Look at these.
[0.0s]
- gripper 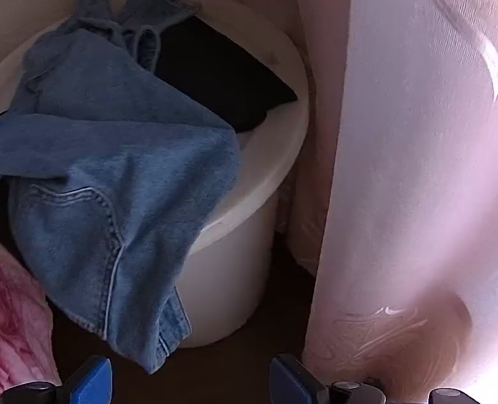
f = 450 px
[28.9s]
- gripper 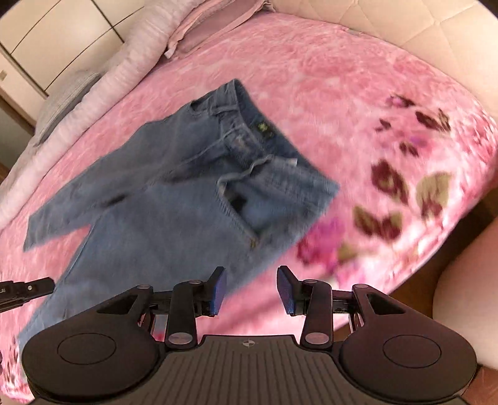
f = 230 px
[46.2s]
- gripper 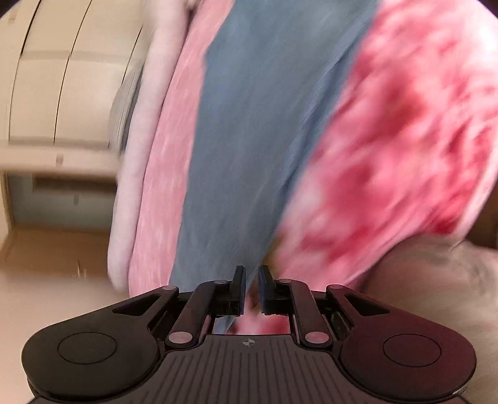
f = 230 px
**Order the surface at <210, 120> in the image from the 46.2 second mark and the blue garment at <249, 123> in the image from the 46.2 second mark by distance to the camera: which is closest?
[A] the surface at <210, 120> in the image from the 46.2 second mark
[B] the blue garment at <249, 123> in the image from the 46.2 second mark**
[B]

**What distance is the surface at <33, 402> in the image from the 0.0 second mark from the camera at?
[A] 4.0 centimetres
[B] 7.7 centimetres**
[B]

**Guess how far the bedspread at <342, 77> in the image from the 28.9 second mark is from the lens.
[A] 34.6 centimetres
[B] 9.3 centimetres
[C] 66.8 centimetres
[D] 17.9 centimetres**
[A]

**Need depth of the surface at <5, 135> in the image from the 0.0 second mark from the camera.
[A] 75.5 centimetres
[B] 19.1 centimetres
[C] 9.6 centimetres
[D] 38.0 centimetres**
[D]

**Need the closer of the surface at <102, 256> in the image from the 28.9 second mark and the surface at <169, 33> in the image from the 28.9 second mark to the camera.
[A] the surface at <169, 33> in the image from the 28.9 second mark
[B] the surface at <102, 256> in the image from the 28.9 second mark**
[B]

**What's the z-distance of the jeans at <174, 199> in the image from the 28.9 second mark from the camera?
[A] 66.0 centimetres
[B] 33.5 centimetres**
[B]

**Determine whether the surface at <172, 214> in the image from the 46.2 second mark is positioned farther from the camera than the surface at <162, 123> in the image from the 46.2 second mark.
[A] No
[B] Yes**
[A]

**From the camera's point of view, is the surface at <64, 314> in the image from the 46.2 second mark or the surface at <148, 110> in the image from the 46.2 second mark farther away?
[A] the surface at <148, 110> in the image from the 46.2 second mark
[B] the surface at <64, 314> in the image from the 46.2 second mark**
[B]

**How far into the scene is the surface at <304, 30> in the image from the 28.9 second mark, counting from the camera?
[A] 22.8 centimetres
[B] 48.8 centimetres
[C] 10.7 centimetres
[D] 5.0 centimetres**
[B]

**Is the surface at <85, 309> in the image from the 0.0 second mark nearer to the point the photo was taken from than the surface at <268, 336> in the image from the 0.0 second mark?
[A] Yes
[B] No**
[A]

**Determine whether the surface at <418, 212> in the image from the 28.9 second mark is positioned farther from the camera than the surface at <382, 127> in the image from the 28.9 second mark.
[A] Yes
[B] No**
[B]

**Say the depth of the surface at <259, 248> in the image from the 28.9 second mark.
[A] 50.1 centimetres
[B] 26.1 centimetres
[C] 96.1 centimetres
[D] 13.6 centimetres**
[B]

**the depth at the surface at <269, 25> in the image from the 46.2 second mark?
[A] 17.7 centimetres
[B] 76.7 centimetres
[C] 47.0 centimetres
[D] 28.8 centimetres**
[A]

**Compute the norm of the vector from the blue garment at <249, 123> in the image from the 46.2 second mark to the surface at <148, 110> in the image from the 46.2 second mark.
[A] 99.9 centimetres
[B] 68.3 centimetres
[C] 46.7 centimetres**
[B]

